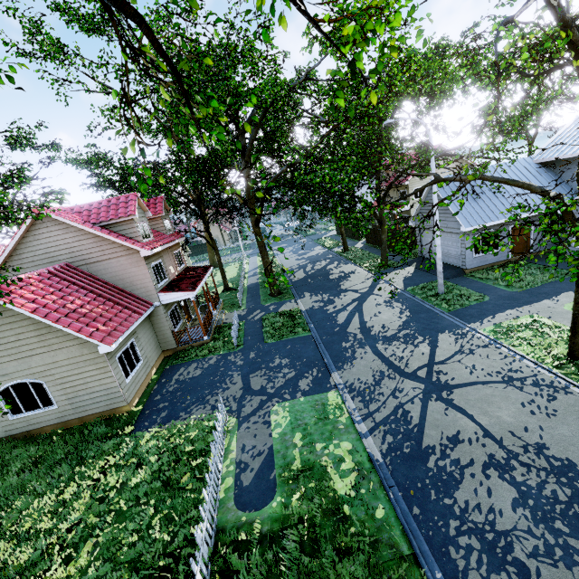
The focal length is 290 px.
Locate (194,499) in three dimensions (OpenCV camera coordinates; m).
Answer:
(-2.64, 5.81, 8.00)

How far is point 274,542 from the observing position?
6.84 m

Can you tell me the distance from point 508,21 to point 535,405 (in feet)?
32.4

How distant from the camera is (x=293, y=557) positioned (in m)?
6.48

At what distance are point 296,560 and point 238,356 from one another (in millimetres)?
10100

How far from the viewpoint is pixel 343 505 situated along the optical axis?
24.0 ft

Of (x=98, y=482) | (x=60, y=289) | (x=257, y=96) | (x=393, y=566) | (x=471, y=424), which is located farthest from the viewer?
(x=257, y=96)

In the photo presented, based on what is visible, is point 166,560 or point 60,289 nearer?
point 166,560

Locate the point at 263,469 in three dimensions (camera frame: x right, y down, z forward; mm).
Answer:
(-778, 5418, 8734)

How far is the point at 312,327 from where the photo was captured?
17.5m

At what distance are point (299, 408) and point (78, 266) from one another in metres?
14.0

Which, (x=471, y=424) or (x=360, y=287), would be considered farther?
(x=360, y=287)

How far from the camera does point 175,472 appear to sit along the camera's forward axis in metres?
8.82

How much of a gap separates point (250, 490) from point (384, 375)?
6497mm

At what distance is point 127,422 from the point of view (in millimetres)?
11977

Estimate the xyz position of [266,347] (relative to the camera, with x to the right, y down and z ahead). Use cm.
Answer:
(-128, 323, 1602)

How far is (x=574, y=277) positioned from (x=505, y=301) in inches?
397

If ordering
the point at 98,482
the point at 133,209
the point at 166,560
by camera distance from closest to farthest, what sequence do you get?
1. the point at 166,560
2. the point at 98,482
3. the point at 133,209

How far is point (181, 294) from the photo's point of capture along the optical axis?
16.8 metres

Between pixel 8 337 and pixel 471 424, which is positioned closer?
pixel 471 424

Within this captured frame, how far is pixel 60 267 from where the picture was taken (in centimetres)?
1471

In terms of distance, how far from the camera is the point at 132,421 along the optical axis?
39.4 feet

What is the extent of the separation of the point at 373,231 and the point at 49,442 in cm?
3275
